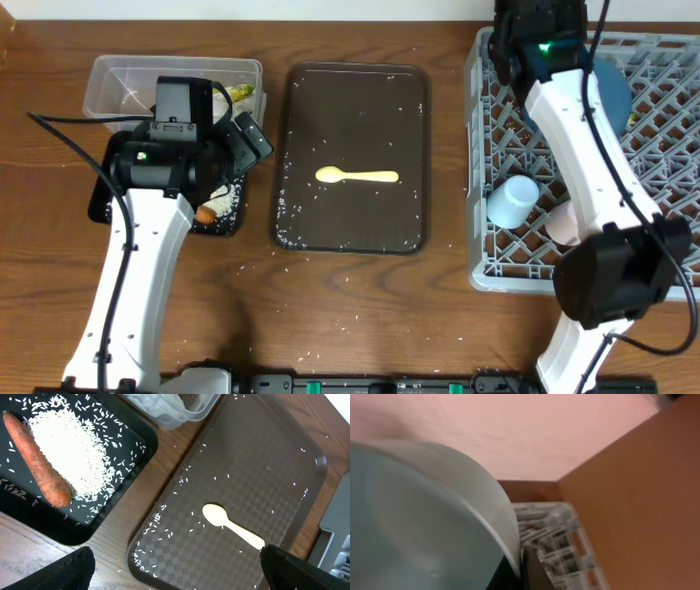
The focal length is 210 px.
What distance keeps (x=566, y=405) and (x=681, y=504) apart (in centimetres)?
35.0

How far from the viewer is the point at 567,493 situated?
69.7 centimetres

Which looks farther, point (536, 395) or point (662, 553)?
point (662, 553)

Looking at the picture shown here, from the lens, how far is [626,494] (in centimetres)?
56.1

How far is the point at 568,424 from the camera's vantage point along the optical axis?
16.80 inches

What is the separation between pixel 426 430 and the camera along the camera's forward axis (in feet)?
0.972

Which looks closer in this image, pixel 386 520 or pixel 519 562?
pixel 519 562

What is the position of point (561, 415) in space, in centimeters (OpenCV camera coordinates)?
(6.9, -14.5, 39.0)

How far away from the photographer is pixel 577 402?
1.219 feet

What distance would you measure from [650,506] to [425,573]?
1.763 ft

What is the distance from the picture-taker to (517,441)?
0.414 m

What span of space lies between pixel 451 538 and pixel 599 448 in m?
0.552

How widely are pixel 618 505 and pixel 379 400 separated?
0.570 m

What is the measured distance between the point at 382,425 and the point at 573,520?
1.425 feet

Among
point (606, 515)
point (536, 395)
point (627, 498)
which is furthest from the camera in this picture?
point (606, 515)

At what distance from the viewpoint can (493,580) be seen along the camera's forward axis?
0.216ft

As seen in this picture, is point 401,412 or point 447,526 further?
point 401,412

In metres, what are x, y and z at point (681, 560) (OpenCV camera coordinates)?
(0.355, 0.155, 0.481)

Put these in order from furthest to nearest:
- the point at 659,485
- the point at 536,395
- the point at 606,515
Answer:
the point at 606,515 → the point at 659,485 → the point at 536,395

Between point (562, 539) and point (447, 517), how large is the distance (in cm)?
43.3

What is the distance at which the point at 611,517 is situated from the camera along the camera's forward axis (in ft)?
1.942

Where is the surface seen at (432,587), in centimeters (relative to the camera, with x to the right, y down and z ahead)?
(-6.4, 6.6, 13.9)

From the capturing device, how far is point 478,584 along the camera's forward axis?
0.137m
